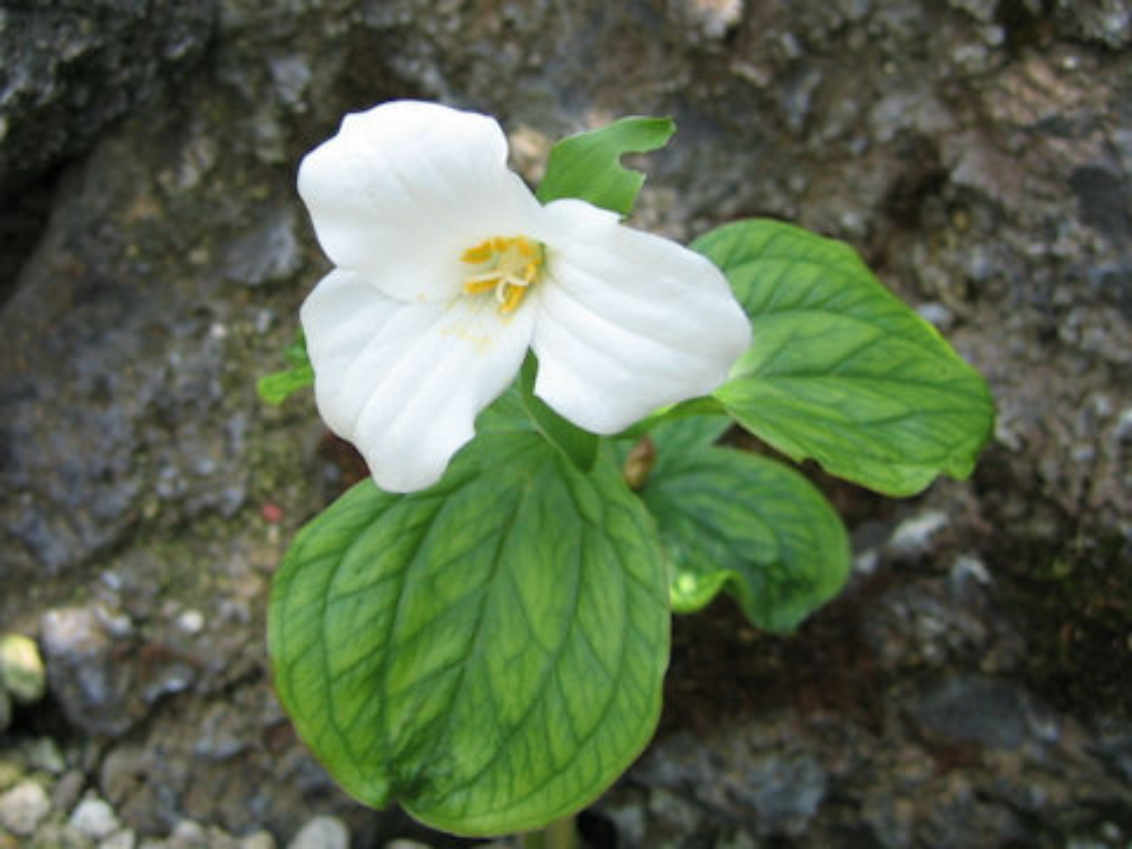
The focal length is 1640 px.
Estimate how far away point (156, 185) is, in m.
0.438
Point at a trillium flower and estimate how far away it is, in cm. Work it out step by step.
Position in the image: (489, 295)
Opposite edges: (324, 248), (729, 366)
Size in pixels = √((729 - 324)² + (366 - 248)²) = 422 px
Physical size ≈ 7.7 cm
Distance from the camera = focal length · physical size / size in pixels = 1640 · 7.7 / 422 = 29.9 cm
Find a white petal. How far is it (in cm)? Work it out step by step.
Position in the image: (413, 194)
Opposite edges: (307, 206), (524, 185)
Size in pixels = √((524 - 307)² + (206 - 185)²) = 218 px
Physical size ≈ 3.9 cm
Distance from the camera = focal length · physical size / size in pixels = 1640 · 3.9 / 218 = 29.3 cm
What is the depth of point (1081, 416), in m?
0.395
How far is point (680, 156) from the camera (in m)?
0.445
